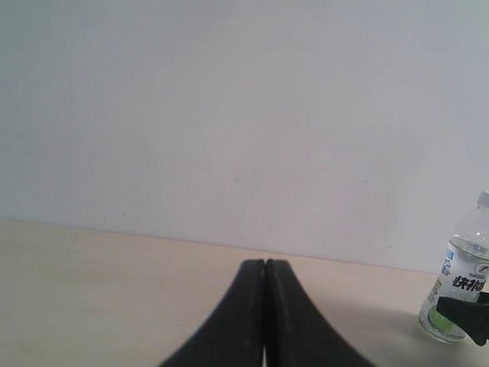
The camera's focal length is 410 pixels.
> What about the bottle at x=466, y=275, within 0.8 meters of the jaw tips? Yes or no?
yes
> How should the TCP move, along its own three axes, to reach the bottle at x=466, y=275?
right by 0.236 meters, then down by 0.203 meters, then forward by 0.317 meters
